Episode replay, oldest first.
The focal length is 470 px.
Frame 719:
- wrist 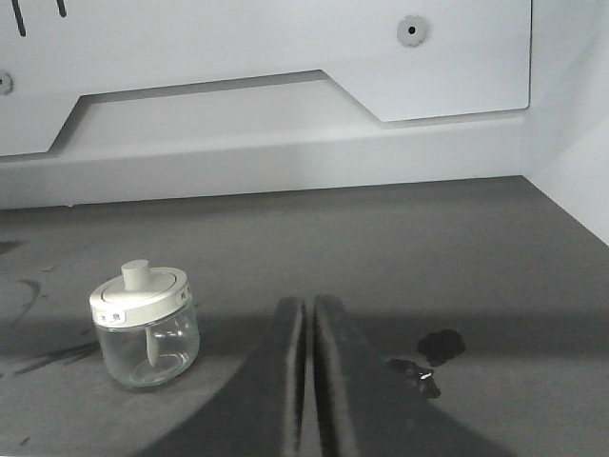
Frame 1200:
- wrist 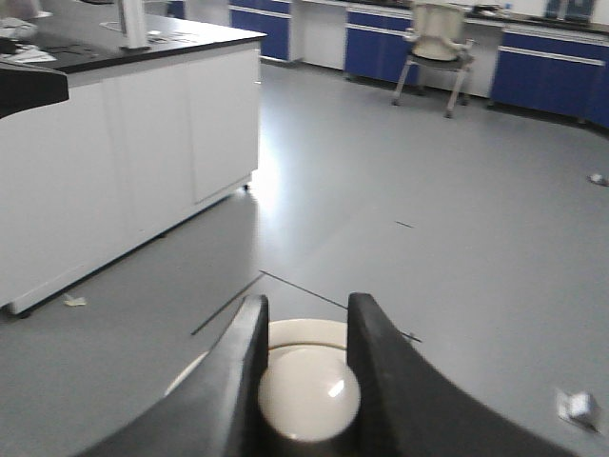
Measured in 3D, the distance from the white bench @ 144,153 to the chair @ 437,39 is 114.4 inches.
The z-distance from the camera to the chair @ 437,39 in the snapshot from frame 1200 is 151.3 inches.
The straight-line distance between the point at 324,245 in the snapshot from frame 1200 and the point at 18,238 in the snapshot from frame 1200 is 45.4 inches.
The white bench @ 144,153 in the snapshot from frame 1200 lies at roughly 71.2 inches from the camera.
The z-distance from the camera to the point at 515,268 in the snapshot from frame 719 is 21.5 inches.
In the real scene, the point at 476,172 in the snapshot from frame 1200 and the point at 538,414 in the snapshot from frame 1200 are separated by 72.1 inches, point to point.
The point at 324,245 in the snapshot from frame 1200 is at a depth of 81.8 inches.
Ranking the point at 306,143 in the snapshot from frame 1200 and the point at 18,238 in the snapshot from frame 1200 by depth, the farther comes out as the point at 306,143 in the snapshot from frame 1200.
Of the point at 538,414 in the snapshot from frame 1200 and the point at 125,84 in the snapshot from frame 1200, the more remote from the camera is the point at 125,84 in the snapshot from frame 1200.
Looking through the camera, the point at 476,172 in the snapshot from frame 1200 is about 115.9 inches away.
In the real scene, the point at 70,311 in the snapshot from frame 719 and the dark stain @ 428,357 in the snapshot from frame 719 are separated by 16.4 inches, point to point.
